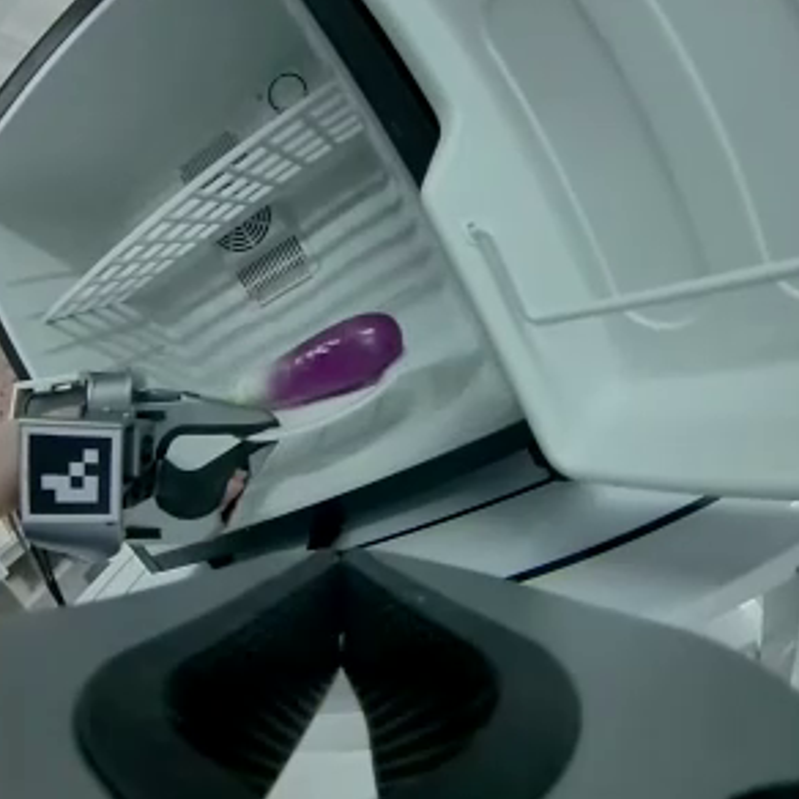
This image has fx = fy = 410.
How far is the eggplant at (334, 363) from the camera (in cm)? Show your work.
True span ≈ 12.2 cm
Endpoints: (264, 399), (401, 330)
Span in pixels = sqrt((401 - 264)^2 + (399 - 330)^2) = 153 px
Depth = focal length * true span / span in pixels = 410 * 12.2 / 153 = 32.7 cm
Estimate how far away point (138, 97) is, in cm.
36.0
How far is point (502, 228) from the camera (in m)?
0.15
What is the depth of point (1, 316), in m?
0.34
